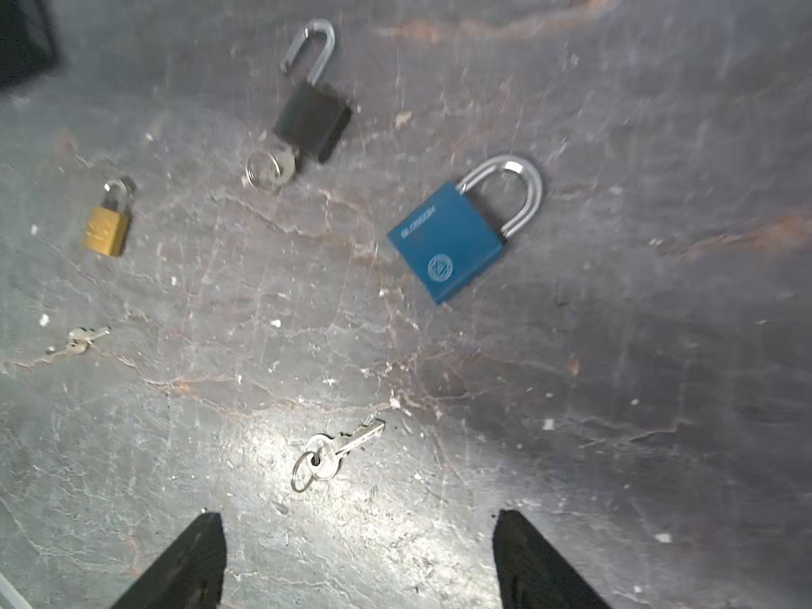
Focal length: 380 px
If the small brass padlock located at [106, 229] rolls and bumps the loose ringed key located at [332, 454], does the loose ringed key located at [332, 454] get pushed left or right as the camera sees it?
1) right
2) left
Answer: 1)
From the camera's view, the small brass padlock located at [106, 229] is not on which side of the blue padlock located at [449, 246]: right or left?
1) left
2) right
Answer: 2)
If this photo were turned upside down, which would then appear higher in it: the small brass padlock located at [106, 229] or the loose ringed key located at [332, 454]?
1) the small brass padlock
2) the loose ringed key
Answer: 2)
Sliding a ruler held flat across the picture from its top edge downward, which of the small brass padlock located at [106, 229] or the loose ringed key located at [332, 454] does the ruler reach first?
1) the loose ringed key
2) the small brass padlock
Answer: 2)
